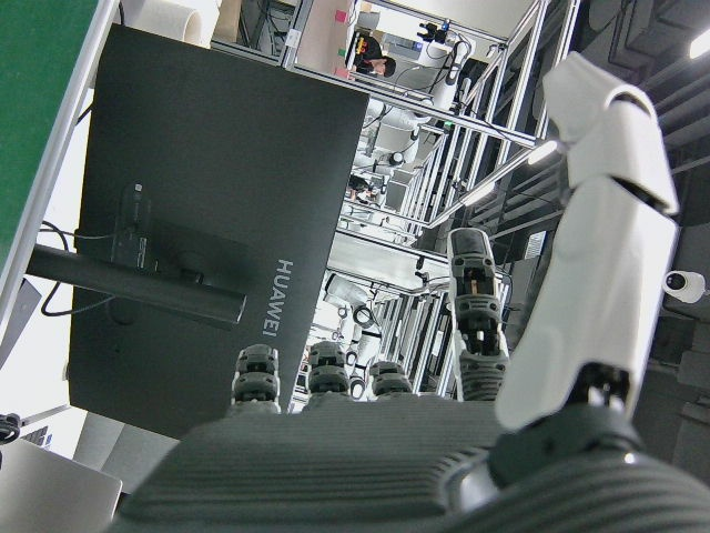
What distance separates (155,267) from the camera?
65.7 cm

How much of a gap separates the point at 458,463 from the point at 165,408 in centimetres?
71.4

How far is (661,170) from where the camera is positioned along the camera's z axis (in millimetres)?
89

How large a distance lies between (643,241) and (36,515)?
86.9 centimetres

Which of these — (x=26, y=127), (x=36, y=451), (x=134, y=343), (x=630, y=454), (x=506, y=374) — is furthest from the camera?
(x=36, y=451)

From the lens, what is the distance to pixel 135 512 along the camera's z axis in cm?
8.4

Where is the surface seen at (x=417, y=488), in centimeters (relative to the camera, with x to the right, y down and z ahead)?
(1.0, 3.5, 8.3)

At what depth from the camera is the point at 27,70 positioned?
214 millimetres

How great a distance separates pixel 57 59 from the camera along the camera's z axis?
23.1 centimetres

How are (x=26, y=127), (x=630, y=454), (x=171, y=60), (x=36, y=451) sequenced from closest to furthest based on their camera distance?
(x=630, y=454) < (x=26, y=127) < (x=171, y=60) < (x=36, y=451)

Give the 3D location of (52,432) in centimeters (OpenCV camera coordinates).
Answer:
(-57.0, 30.4, 96.1)

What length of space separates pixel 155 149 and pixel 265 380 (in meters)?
0.49

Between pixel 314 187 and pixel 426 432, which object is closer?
pixel 426 432

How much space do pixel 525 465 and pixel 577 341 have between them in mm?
21

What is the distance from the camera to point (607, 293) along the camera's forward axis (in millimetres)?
81

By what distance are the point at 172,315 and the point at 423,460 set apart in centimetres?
63.9

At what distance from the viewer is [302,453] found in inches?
3.67

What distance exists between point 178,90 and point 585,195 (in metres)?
0.59

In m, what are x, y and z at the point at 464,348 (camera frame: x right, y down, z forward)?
(0.040, 0.029, 0.191)

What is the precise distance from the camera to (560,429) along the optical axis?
79mm

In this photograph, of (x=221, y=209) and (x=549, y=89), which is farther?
(x=221, y=209)

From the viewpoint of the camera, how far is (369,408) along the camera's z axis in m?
0.11

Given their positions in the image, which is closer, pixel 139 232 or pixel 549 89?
pixel 549 89
